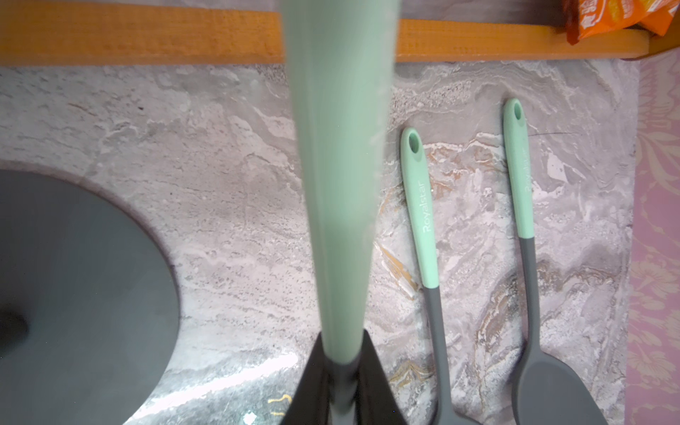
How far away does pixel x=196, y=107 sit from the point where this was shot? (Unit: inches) Approx. 5.2 inches
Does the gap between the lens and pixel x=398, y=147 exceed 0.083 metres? Yes
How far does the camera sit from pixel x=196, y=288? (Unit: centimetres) Approx. 13.9 centimetres
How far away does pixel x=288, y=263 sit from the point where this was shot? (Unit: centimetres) Approx. 15.5 centimetres
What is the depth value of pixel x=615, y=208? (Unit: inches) Approx. 10.6 inches
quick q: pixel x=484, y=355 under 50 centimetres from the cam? Yes
